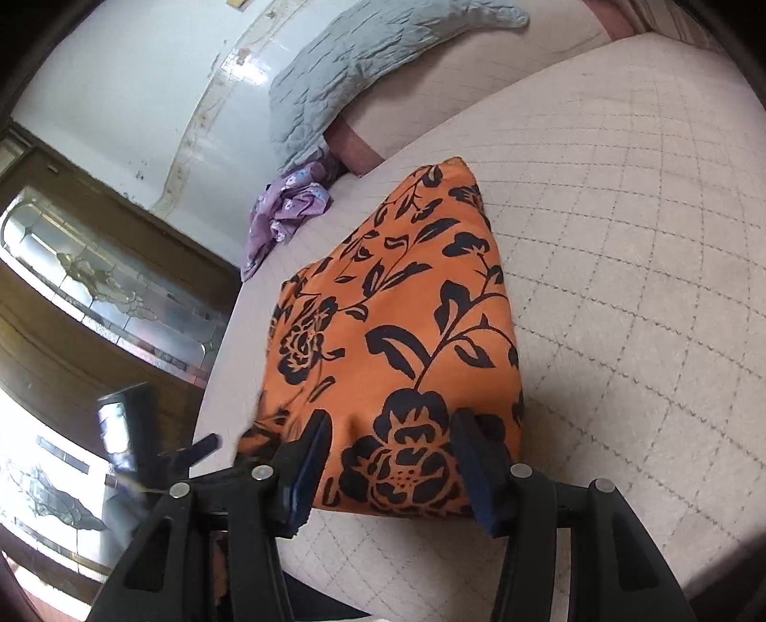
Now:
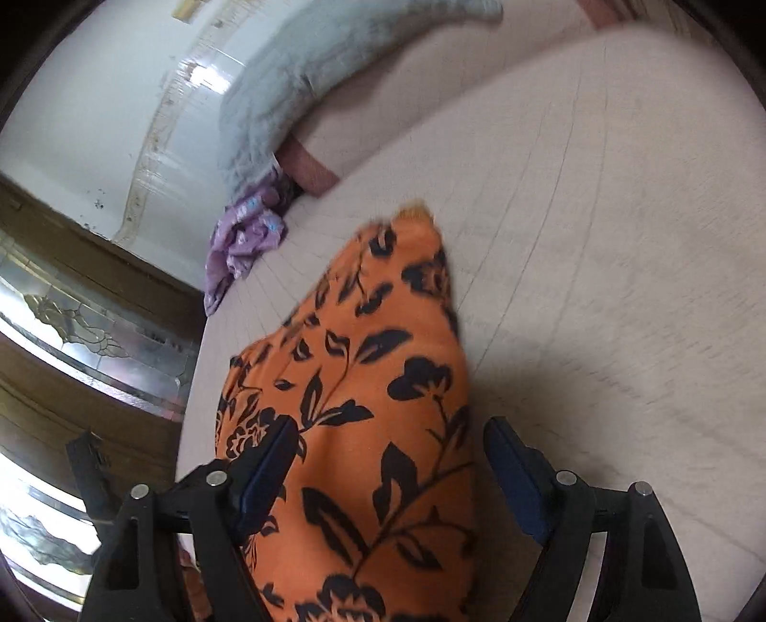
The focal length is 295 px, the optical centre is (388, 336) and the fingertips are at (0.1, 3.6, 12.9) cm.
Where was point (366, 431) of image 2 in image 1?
[426, 278]
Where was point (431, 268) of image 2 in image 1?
[470, 191]
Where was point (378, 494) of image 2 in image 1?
[439, 311]
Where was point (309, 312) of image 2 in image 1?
[368, 229]
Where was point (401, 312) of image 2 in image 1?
[450, 210]
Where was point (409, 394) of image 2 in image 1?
[459, 252]
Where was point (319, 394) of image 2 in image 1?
[381, 272]
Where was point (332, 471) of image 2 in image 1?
[399, 309]
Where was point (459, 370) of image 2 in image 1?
[495, 248]
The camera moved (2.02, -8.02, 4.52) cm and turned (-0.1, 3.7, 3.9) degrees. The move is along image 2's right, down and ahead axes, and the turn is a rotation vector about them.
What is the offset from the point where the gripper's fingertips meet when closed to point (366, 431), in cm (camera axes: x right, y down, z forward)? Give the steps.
Match in image 1: (426, 278)
Lens distortion: small
Corrected for the turn = (426, 278) rotated by (0.1, -3.7, -3.9) degrees = (403, 276)
Disparity in y = 276 - 431 = -155 px
Pixels from centre = 276 - 336 = -60 px
Depth = (focal length × move down - pixels from centre × move ahead) / disparity = (295 × (-8.02) - (-60) × 4.52) / (-155) = (-2365.9 - (-271.2)) / (-155) = -2094.7 / (-155) = 13.5 cm
Right of the camera ≈ -1.0 cm
Down from the camera ≈ 4.5 cm
From the fingertips = (right, down, depth) - fingertips = (-1.0, 4.5, 13.5) - (0.1, 3.6, 12.9) = (-1.1, 0.9, 0.6) cm
If I closed now, would that point be between the fingertips? yes
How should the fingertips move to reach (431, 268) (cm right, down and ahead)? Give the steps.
Match in image 1: (470, 191)
Lens distortion: too large to triangulate
Depth ≈ 17.9 cm
Right of the camera ≈ 2.7 cm
Down from the camera ≈ -4.3 cm
From the fingertips = (right, down, depth) - fingertips = (2.7, -4.3, 17.9) - (0.1, 3.6, 12.9) = (2.6, -7.9, 5.0) cm
If I closed now, would that point be between the fingertips? no
